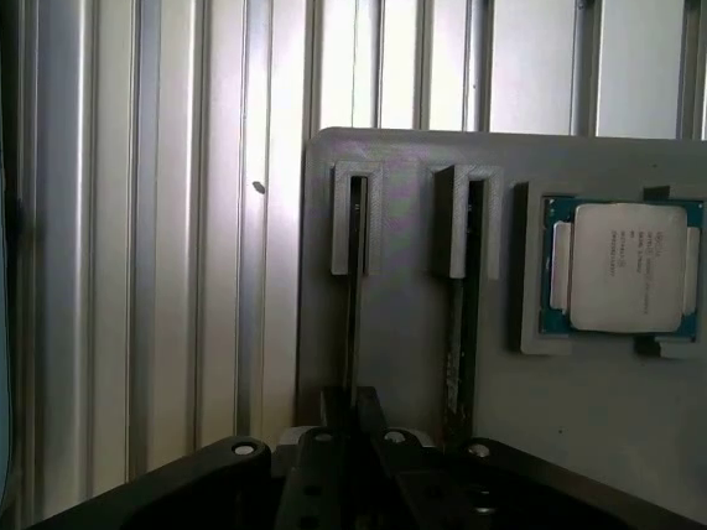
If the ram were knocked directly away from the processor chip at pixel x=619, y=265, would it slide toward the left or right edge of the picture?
left
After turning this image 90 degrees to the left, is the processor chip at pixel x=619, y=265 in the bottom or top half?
top
